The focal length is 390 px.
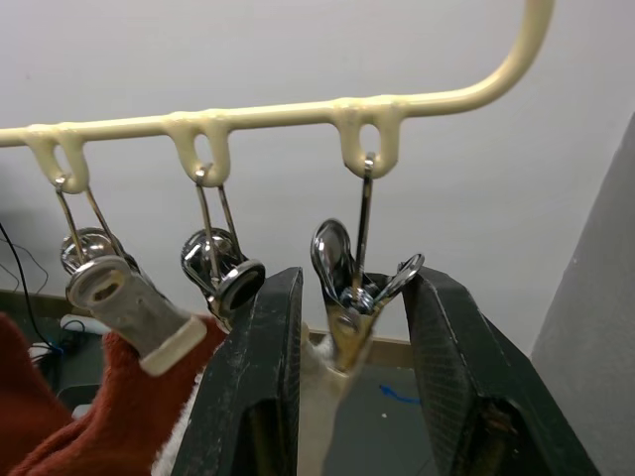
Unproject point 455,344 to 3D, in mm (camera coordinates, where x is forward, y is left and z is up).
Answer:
(68, -24, -19)

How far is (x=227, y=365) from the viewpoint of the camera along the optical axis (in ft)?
0.216

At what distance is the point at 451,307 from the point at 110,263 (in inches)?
4.07

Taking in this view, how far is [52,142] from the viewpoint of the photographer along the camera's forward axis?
12.8cm

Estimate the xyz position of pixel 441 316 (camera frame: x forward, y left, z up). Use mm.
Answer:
(76, -24, -16)

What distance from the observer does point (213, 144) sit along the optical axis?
4.62 inches

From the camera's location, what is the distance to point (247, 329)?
0.072 meters

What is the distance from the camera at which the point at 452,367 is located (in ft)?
0.222

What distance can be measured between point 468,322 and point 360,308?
1.24 inches

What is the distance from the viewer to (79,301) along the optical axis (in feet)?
0.386

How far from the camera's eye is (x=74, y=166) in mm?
131

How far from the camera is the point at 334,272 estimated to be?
0.324ft

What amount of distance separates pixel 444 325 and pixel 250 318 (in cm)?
3.7

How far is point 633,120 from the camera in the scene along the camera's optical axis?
67.1 centimetres

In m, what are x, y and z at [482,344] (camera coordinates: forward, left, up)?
(0.068, -0.029, -0.019)

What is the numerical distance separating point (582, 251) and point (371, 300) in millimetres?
877

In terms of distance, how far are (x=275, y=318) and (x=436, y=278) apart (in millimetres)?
37
